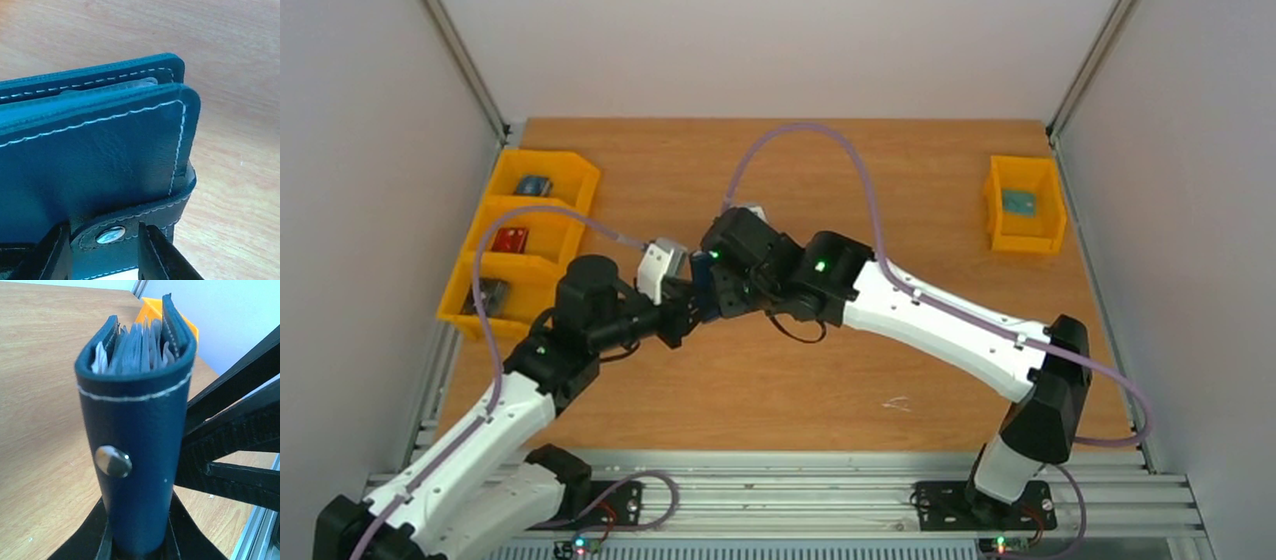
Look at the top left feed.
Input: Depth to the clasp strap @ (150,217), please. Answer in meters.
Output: The camera is 0.099 m from the clasp strap @ (150,217).
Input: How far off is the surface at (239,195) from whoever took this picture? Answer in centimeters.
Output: The camera is 31.1 cm from the surface at (239,195).
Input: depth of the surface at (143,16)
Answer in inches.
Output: About 14.0 in.
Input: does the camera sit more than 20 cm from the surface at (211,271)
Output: Yes
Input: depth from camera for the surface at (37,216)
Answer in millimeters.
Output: Depth: 80 mm.
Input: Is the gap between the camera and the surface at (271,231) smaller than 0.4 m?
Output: Yes
